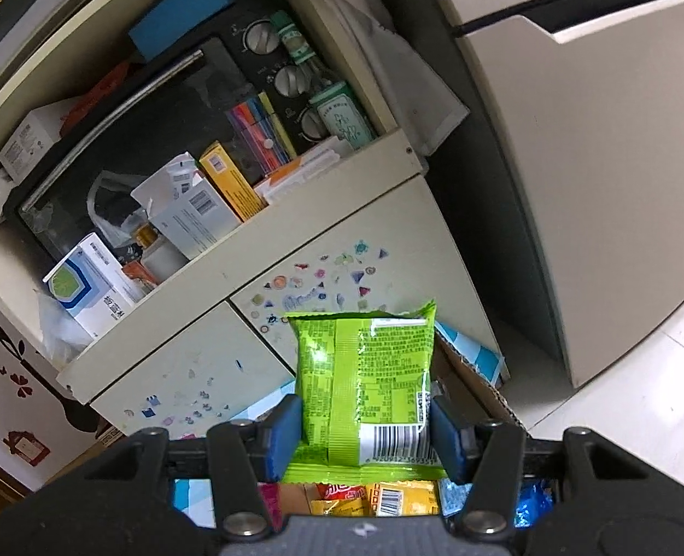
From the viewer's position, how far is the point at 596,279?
44.1 centimetres

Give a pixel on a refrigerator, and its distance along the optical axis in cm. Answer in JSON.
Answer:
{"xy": [615, 159], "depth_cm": 37.2}

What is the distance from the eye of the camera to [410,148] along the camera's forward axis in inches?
16.84

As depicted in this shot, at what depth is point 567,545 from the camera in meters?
0.04

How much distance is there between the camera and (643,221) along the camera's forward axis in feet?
1.38

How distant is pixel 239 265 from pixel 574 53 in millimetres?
419

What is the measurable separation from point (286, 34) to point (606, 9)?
0.36 meters

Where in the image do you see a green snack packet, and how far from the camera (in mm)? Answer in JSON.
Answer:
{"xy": [364, 383], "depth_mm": 136}

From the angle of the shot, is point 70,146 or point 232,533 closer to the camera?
point 232,533

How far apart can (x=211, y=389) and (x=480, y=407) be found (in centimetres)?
33.6

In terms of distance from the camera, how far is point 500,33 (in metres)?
0.29

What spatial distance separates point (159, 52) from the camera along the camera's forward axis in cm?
40.7

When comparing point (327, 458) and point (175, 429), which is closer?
point (327, 458)

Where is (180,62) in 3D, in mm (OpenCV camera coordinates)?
(-188, -250, 395)

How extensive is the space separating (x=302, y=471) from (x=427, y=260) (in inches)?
15.51

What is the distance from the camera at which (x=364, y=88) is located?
0.41 m

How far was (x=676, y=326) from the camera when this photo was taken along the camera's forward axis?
1.689ft

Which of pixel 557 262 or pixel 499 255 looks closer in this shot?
pixel 557 262

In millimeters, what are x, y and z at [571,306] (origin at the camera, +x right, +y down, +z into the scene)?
(286, 32, 451)
